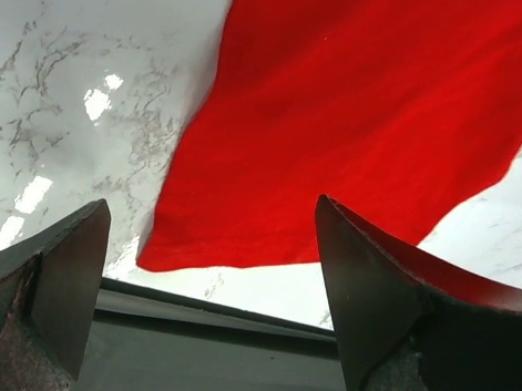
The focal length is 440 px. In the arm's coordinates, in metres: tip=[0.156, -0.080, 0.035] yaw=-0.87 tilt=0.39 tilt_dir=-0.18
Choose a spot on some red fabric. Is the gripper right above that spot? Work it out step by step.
Red fabric: at (391, 58)
Going straight down, the gripper lands at: (188, 161)
Error right in the image ≈ 0.081 m
Error up in the image ≈ 0.034 m
Image right, in the arm's axes = (cos(yaw), sin(yaw)) = (cos(-0.87), sin(-0.87)) = (0.645, -0.764)
Image up, in the arm's axes = (-sin(yaw), cos(yaw)) = (0.764, 0.645)
Move = error right × image right + error up × image up = 0.081 × (0.645, -0.764) + 0.034 × (0.764, 0.645) = (0.078, -0.040) m
Goal = tip + move = (0.156, -0.080) + (0.078, -0.040) = (0.234, -0.120) m
Distance to move = √(0.078² + (-0.040)²) = 0.088 m
Lined up (within 0.02 m)? 0.088 ≥ 0.02, so no
